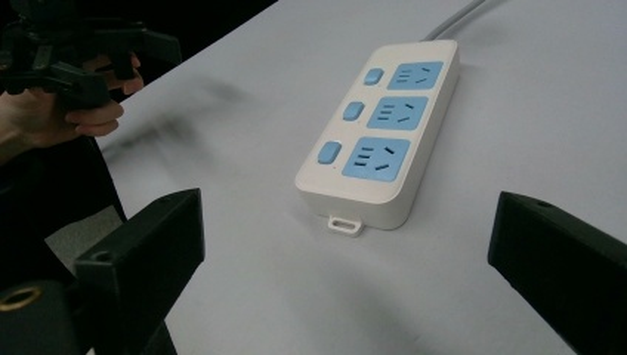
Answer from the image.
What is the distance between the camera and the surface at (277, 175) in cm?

About 26.3 cm

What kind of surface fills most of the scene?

A plain, light grey tabletop

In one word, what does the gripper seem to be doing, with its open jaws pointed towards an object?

Grasping

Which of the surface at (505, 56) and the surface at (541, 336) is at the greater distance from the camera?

The surface at (505, 56)

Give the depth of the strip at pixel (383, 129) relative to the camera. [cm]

About 20.9 cm

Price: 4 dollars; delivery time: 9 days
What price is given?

4 dollars

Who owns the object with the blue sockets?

Can't tell from the photo

